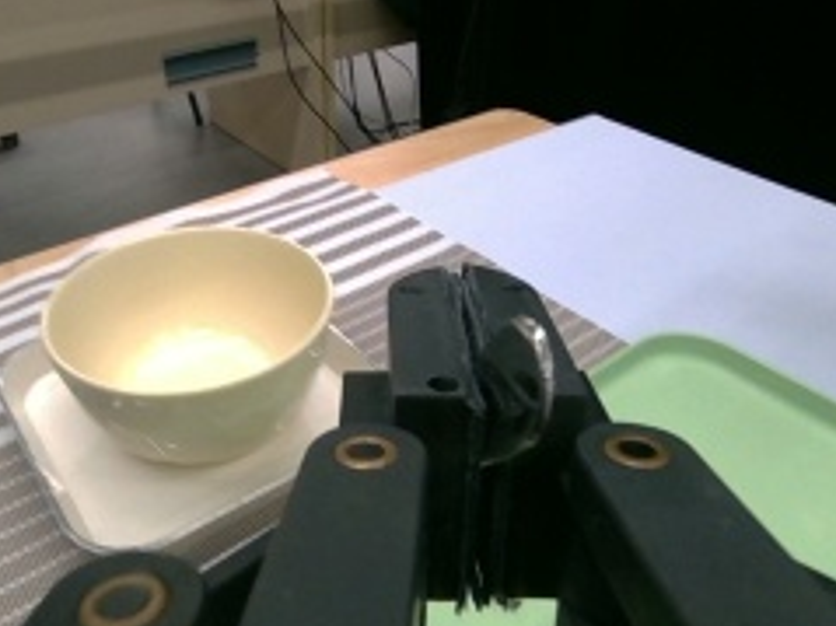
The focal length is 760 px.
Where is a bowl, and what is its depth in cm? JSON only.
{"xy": [187, 316], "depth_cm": 37.0}
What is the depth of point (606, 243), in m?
0.499
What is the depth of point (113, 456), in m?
0.334
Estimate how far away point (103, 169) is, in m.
1.932
